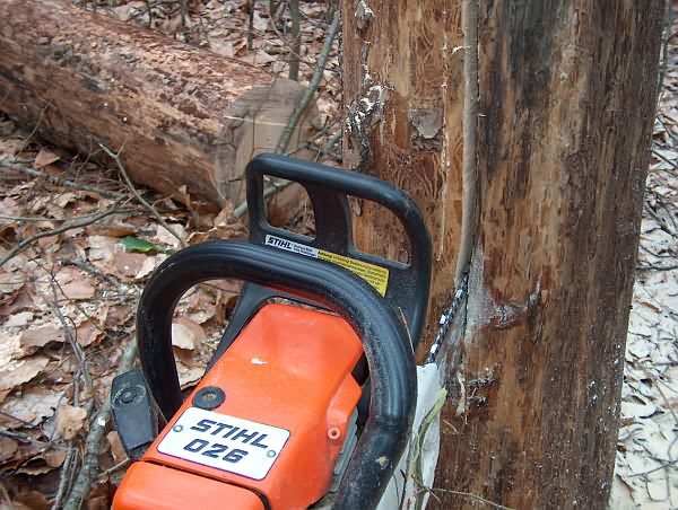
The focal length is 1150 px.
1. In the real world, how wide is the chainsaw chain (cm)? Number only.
1
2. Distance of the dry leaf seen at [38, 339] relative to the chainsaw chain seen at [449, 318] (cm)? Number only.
66
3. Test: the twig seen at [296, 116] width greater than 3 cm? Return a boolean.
False
